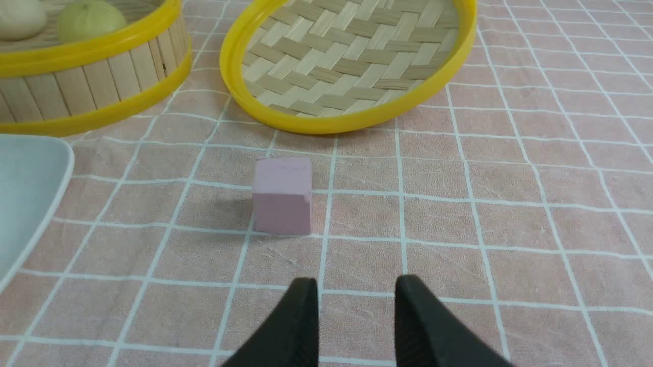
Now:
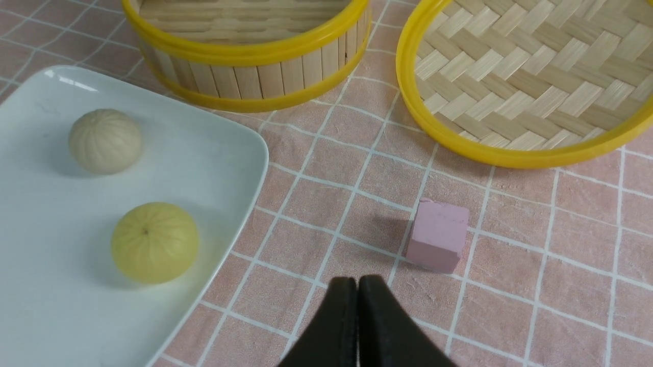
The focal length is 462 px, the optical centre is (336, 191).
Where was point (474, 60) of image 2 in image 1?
[299, 59]
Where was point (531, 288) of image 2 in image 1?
[395, 227]
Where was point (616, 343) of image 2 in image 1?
[492, 256]
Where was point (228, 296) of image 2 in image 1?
[27, 320]
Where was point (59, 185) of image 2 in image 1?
out of view
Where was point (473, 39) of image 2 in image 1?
[294, 44]
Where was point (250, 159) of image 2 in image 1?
[53, 167]
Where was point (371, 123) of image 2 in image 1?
[202, 124]
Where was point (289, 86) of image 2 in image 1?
[100, 98]
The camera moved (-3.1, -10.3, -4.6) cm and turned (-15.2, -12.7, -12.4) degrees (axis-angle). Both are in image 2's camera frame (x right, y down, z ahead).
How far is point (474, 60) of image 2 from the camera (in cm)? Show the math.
Same point in image 1: (299, 59)
Lens distortion: small
Without the rotation = (299, 59) rotated by (15.2, 12.7, 12.4) degrees = (452, -85)
Parallax in y = -85 − 60 = -145 px
Pixels from centre = -85 − 191 = -276 px
Depth = (focal length × move down − pixels from centre × move ahead) ÷ parallax = (462 × (-10.3) − (-276) × (-4.6)) ÷ (-145) = (-4758.6 − 1269.6) ÷ (-145) = -6028.2 ÷ (-145) = 41.6 cm
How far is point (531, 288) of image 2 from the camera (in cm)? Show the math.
Same point in image 1: (395, 227)
Lens distortion: small
Without the rotation = (395, 227) rotated by (15.2, 12.7, 12.4) degrees = (509, 127)
Parallax in y = 127 − 288 = -161 px
Pixels from centre = 127 − 191 = -64 px
Depth = (focal length × move down − pixels from centre × move ahead) ÷ parallax = (462 × (-10.3) − (-64) × (-4.6)) ÷ (-161) = (-4758.6 − 294.4) ÷ (-161) = -5053 ÷ (-161) = 31.4 cm
